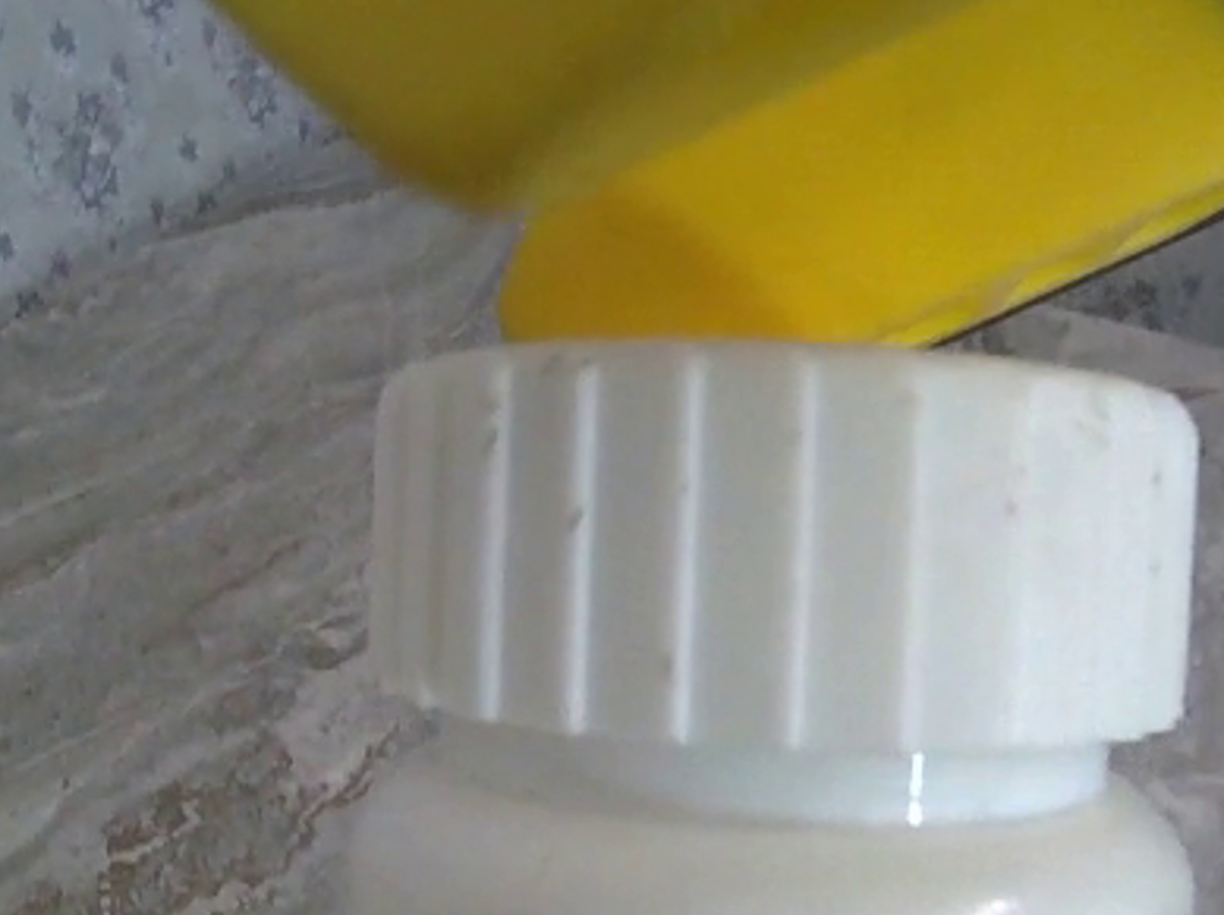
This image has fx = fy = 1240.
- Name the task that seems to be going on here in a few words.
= Reaching for a bottle's cap
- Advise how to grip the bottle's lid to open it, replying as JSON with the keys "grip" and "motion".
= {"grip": "hold the lid firmly by its sides", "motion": "twist it while keeping the bottle steady"}
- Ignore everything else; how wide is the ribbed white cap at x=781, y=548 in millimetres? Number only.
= 15
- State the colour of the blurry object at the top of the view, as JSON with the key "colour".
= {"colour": "yellow"}
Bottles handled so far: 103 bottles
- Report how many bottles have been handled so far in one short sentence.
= So far, 103 bottles have been handled.
